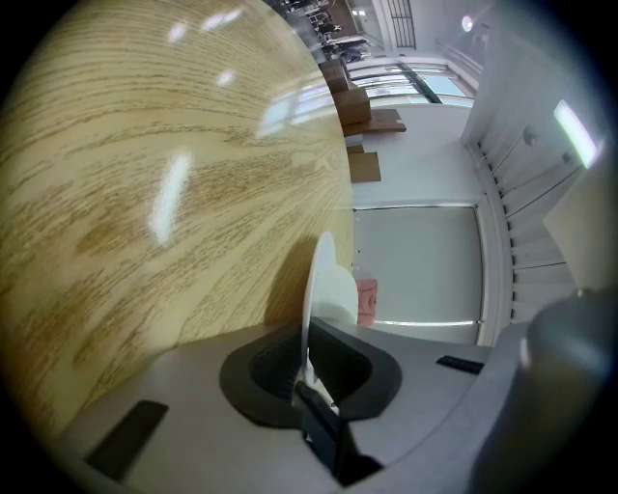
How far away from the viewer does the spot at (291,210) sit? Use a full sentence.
The range from the camera to the spot at (291,210) is 10.5 centimetres.
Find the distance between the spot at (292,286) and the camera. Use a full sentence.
The range from the camera to the spot at (292,286) is 11.0 centimetres.
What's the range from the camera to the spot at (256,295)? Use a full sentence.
Measured from the camera, the spot at (256,295) is 7.4 centimetres away.
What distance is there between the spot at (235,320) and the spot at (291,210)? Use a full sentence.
As the crow flies, the spot at (235,320) to the spot at (291,210) is 8.1 centimetres.
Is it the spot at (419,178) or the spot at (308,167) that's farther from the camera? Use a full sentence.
Looking at the spot at (419,178) and the spot at (308,167), the one further back is the spot at (419,178).
